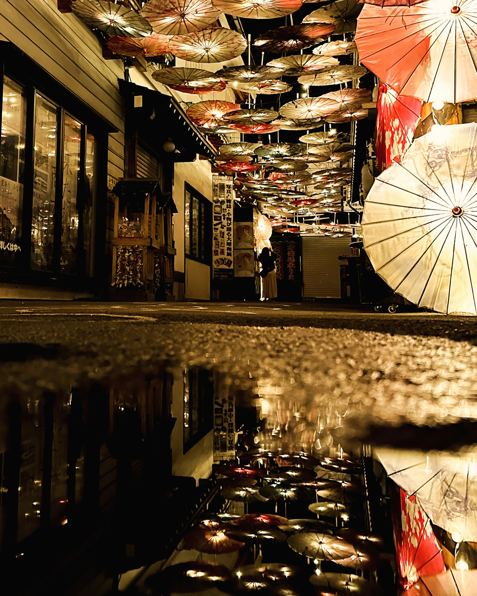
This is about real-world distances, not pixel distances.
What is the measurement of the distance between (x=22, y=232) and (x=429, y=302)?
15.0 feet

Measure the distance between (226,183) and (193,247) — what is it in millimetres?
1812

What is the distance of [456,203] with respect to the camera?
312 centimetres

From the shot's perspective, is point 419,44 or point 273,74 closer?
point 419,44

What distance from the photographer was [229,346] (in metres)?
1.75

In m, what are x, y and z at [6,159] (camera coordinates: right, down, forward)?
(-2.55, -1.52, 5.56)

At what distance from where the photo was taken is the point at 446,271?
318 cm

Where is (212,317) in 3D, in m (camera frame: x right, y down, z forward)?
(-0.12, 0.09, 2.42)

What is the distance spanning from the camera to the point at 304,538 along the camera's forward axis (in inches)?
17.4

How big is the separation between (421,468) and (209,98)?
13361 mm

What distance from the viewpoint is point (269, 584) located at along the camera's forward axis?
0.36 meters

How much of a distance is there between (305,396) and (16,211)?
5.52 meters

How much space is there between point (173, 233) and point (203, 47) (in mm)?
5205

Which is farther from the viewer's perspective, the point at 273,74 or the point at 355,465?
the point at 273,74

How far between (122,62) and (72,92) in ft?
7.67

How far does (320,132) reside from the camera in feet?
30.7

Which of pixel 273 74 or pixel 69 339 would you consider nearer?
pixel 69 339

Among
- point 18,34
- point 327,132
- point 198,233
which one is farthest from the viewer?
point 198,233

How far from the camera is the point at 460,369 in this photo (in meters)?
1.44

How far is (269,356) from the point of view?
5.12 ft

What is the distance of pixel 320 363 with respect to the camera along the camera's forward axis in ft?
4.77

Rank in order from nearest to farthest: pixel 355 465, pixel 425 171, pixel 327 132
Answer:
pixel 355 465 < pixel 425 171 < pixel 327 132

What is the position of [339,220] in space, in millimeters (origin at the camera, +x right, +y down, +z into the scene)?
(4745, -3673, 24340)
